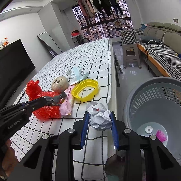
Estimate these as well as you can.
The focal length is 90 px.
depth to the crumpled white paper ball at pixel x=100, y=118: 4 inches.
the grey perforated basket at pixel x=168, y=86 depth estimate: 8 inches.
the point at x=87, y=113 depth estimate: 4 inches.
